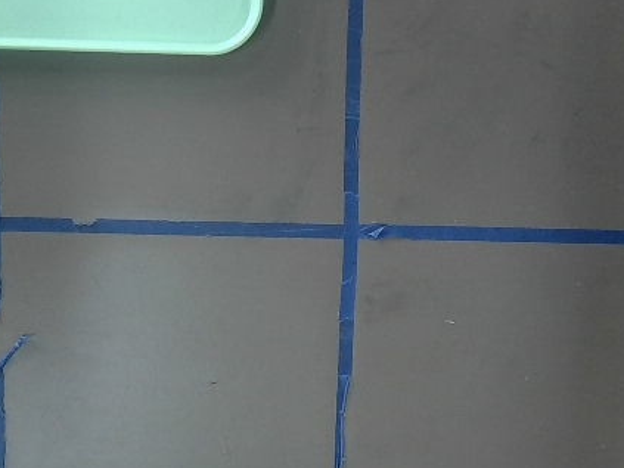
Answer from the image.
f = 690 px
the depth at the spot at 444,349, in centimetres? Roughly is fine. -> 48 centimetres
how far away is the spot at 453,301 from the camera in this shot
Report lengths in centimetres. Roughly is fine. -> 47 centimetres
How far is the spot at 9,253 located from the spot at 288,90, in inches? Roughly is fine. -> 9 inches
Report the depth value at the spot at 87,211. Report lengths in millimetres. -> 466 millimetres
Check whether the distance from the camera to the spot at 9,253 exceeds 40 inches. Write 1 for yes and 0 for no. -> 0
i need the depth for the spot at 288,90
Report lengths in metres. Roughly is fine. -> 0.46 metres
